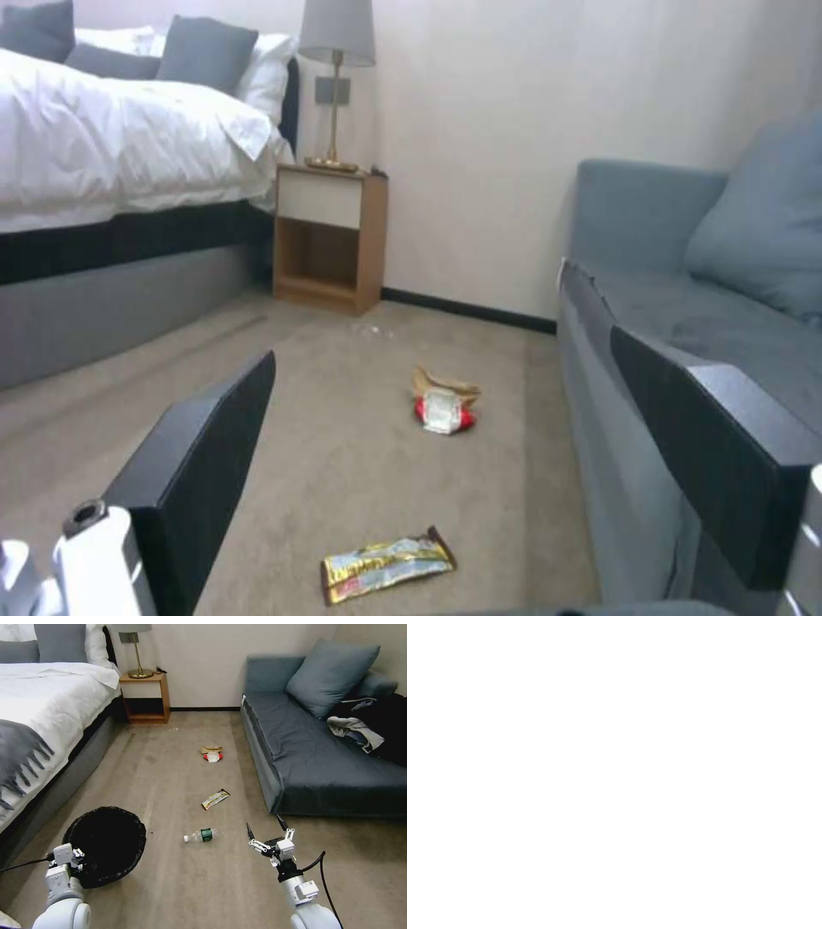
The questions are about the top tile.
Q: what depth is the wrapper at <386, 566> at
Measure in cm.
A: 62.4 cm
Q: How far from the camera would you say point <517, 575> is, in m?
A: 0.658 m
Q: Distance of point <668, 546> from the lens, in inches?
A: 14.7 in
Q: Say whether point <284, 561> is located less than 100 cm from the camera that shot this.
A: yes
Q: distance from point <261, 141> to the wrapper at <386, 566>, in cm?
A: 123.0 cm
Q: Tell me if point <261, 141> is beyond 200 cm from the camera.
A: no
